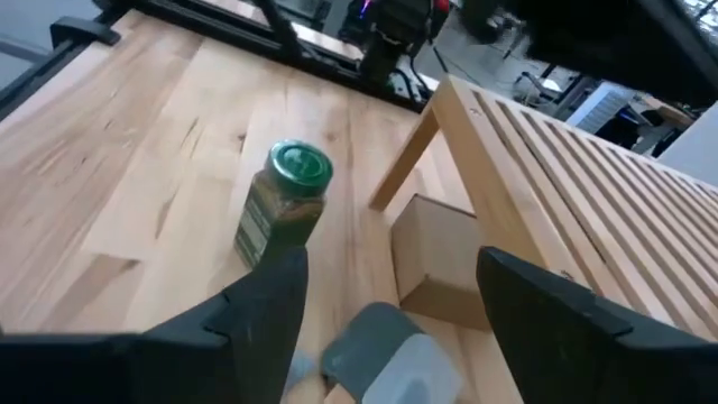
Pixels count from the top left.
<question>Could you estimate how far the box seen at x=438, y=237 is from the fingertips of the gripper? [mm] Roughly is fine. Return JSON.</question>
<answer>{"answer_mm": 236}</answer>
